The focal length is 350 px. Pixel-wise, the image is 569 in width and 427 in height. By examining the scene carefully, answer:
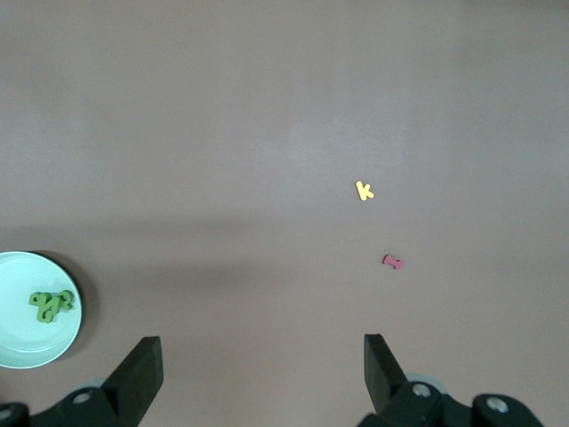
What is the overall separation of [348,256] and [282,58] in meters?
0.355

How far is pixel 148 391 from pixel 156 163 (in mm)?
497

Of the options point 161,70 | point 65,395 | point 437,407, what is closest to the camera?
point 437,407

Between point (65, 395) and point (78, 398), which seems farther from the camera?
point (65, 395)

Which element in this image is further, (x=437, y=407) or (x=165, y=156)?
(x=165, y=156)

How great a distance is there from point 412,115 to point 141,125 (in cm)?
45.7

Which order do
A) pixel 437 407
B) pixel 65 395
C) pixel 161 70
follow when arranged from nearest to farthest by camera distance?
pixel 437 407 → pixel 161 70 → pixel 65 395

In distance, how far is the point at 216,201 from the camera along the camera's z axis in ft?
1.925

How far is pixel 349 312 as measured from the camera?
0.615 metres

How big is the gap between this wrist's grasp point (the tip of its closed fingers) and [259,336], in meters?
0.477

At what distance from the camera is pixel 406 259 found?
610 millimetres

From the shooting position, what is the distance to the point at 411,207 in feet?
1.972

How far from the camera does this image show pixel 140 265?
23.31 inches

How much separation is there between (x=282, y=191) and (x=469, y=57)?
1.291ft

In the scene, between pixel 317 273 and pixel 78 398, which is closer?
pixel 78 398

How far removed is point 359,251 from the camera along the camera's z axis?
0.605 metres

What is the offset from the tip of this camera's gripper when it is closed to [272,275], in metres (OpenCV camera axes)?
(-0.013, 0.046, 0.439)

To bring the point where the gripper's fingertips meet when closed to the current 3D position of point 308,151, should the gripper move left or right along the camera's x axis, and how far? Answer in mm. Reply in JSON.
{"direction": "right", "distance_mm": 48}

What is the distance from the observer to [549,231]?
61.5 centimetres

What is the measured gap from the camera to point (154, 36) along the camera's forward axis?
21.95 inches

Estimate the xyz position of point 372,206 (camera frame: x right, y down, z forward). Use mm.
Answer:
(149, -14, 598)

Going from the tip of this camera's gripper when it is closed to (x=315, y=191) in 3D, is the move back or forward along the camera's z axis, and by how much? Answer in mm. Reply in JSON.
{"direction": "forward", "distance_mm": 428}

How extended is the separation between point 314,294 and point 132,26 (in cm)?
54.1

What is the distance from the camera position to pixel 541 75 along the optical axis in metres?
0.589

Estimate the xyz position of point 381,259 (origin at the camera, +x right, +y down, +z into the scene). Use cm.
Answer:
(16.9, 7.8, 60.7)

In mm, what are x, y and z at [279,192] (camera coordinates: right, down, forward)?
(-11, -38, 590)

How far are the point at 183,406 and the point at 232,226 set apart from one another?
34.3cm
